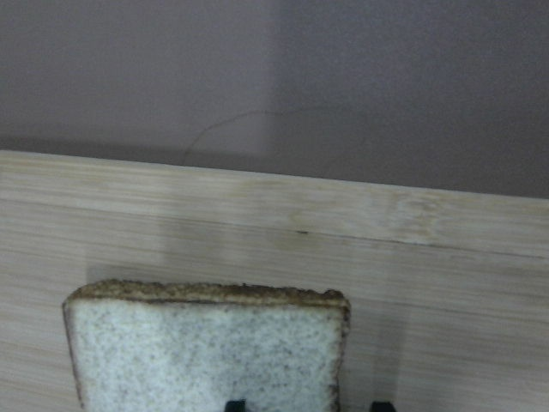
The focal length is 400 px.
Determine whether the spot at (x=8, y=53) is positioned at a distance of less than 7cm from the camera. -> No.
